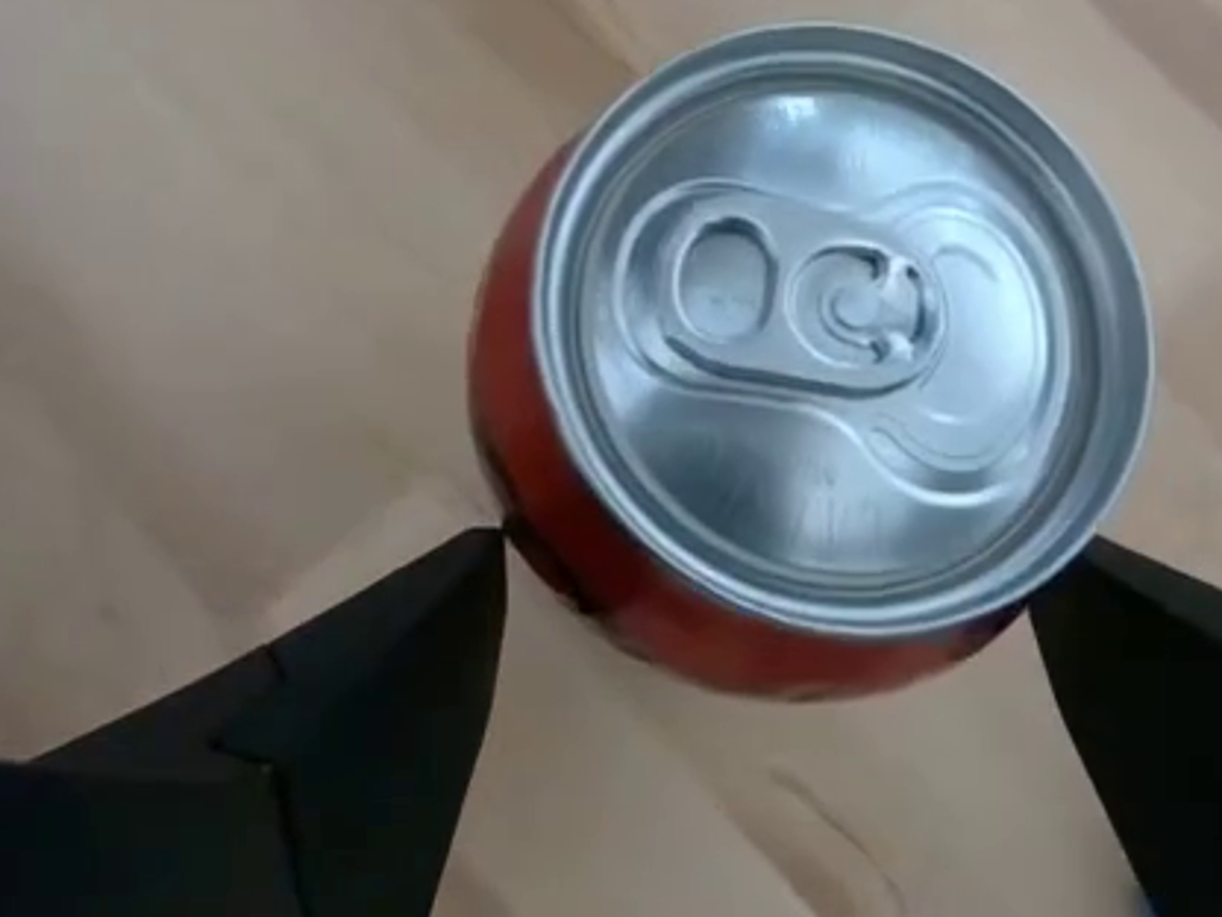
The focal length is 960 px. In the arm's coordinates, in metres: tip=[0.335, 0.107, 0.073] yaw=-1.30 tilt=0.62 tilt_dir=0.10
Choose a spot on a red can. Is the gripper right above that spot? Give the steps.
Red can: pixel (829, 315)
Going straight down, the gripper lands at: (778, 558)
Error right in the image: about -0.002 m
Error up in the image: about 0.017 m
Image right, in the arm's axes = (cos(yaw), sin(yaw)) = (cos(-1.30), sin(-1.30)) = (0.267, -0.964)
Image up, in the arm's axes = (-sin(yaw), cos(yaw)) = (0.964, 0.267)
Move = error right * image right + error up * image up = -0.002 * (0.267, -0.964) + 0.017 * (0.964, 0.267) = (0.016, 0.006) m
Goal = tip + move = (0.335, 0.107) + (0.016, 0.006) = (0.351, 0.113) m
Distance to move = sqrt(0.016^2 + 0.006^2) = 0.017 m
Lined up (within 0.02 m)? 0.017 < 0.02, so yes
